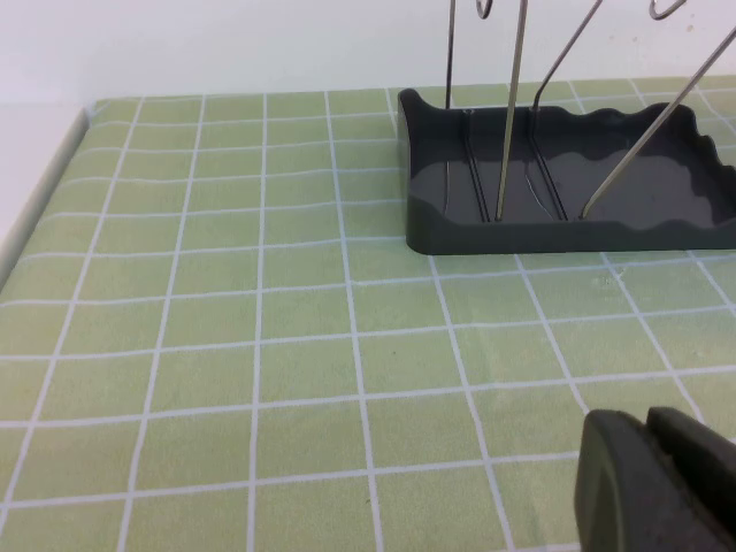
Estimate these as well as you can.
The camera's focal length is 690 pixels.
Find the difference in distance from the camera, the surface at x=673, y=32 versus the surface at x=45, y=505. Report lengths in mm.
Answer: Approximately 289 mm
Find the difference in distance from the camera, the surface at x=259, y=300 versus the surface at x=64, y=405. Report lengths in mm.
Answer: Approximately 57 mm
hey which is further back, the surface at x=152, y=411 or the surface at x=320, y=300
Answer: The surface at x=320, y=300
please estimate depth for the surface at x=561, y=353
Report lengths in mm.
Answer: Approximately 359 mm
